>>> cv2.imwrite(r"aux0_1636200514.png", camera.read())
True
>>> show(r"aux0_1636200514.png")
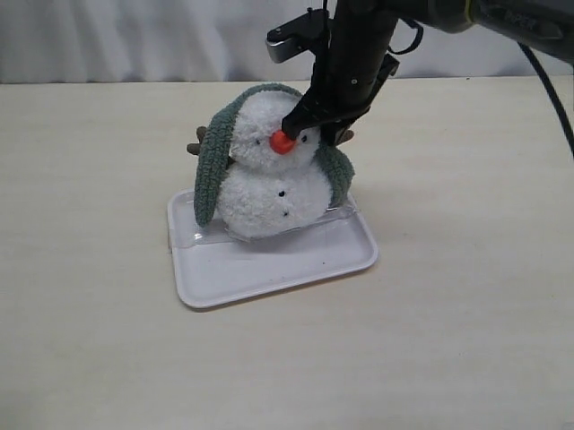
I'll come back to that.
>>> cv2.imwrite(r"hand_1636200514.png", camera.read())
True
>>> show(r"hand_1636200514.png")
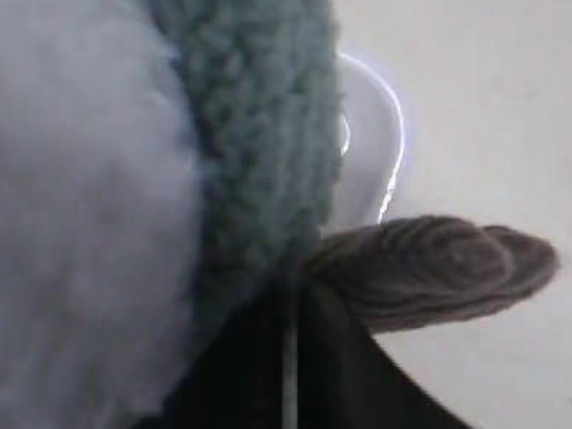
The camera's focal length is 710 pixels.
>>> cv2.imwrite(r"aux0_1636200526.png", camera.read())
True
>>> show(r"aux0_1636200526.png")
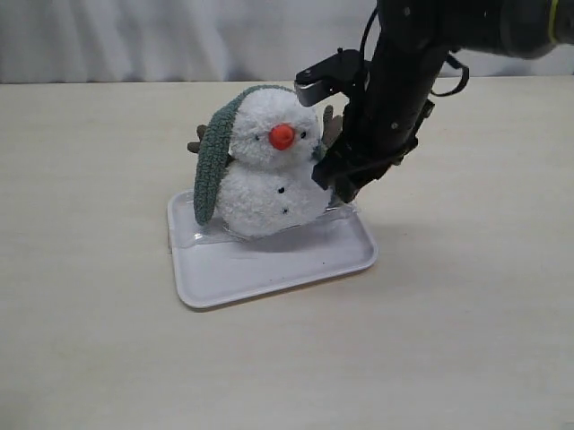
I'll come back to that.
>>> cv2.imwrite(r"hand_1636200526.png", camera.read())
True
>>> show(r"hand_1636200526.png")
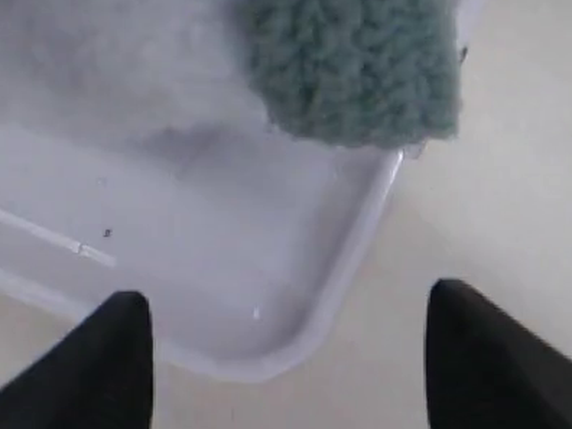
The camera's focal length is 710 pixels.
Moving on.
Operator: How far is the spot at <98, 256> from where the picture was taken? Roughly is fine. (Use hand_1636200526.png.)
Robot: 0.23 m, roughly.
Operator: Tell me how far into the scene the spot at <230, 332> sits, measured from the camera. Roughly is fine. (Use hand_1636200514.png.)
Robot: 0.10 m.
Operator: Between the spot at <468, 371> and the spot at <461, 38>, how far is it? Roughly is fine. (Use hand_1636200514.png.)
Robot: My estimate is 0.12 m.
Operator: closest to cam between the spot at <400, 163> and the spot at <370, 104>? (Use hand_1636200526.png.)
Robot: Closer: the spot at <370, 104>
